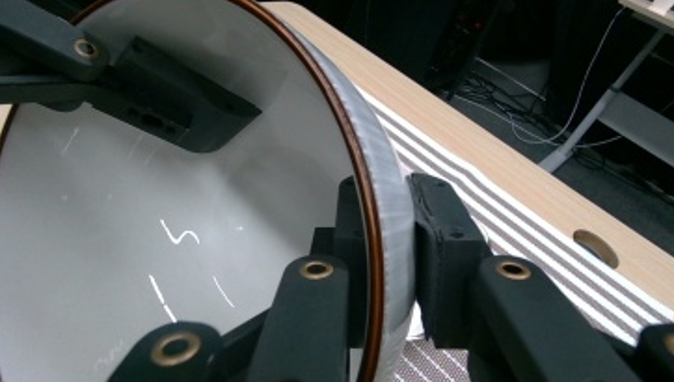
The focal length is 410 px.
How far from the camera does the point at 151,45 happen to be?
0.286 ft

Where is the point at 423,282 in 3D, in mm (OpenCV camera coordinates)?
(17, 18, 79)

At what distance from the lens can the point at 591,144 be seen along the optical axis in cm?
186.9

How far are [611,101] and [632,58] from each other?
183 millimetres

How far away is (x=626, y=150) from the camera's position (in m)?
1.89

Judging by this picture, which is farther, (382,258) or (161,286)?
(161,286)

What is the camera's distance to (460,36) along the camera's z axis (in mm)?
1876

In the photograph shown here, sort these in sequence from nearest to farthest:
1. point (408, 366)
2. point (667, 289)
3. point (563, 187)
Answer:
point (408, 366)
point (667, 289)
point (563, 187)

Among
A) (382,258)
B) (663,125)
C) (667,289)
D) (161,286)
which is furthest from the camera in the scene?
(663,125)

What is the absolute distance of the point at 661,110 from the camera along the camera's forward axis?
62.71 inches

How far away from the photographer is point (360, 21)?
1.68 meters

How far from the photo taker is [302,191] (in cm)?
14.0

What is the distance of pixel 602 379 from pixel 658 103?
205.4 cm

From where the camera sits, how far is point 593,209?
0.45 meters

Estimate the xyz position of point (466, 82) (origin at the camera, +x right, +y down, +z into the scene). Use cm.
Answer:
(71.3, -59.4, 217.5)

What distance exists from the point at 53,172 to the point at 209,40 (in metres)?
0.09

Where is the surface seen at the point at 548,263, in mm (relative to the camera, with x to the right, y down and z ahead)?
(193, 66, 361)

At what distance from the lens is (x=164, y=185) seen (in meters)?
0.16

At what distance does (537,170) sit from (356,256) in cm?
47.3

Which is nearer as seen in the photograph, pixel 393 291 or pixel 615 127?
pixel 393 291

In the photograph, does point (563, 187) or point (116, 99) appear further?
point (563, 187)

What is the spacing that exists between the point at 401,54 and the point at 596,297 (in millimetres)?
1546

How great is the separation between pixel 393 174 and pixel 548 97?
223.5 cm
